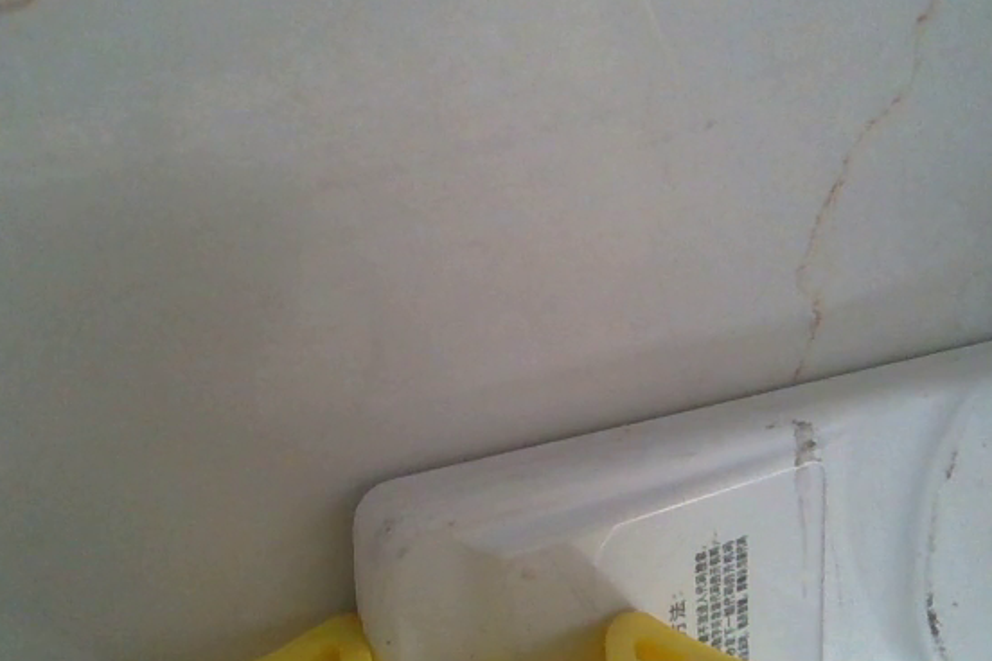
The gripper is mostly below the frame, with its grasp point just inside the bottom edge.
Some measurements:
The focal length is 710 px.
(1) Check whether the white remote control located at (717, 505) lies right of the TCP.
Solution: Yes
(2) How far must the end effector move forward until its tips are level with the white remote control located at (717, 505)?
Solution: 0.2 inches
